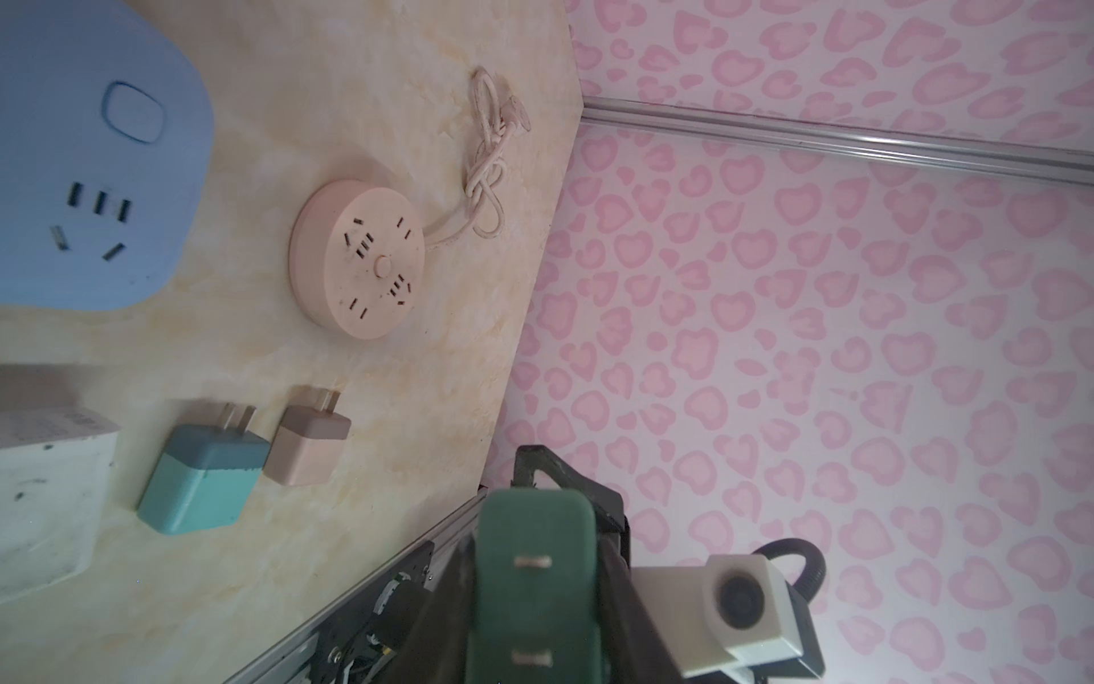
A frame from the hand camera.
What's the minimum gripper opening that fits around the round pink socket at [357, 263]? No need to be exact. Roughly 10cm.
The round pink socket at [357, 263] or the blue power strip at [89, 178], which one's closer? Should be the blue power strip.
